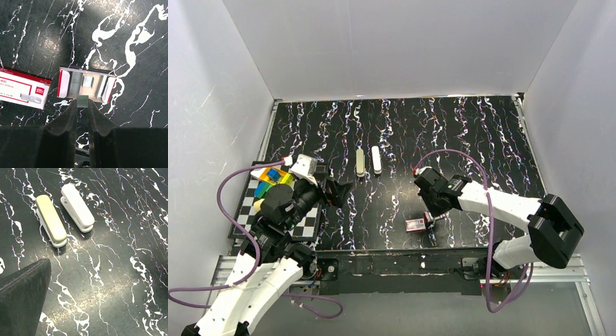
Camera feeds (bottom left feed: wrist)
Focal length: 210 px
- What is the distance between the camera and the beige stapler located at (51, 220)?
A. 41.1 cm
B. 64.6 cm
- A
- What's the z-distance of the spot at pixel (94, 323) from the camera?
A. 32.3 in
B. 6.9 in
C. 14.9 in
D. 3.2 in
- C
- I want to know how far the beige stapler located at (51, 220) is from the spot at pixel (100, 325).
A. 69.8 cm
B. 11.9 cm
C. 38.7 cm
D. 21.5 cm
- D
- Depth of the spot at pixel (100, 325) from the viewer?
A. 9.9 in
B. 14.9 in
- B
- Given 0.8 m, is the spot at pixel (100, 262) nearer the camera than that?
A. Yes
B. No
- A
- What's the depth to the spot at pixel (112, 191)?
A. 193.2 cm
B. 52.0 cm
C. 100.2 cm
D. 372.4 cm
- B
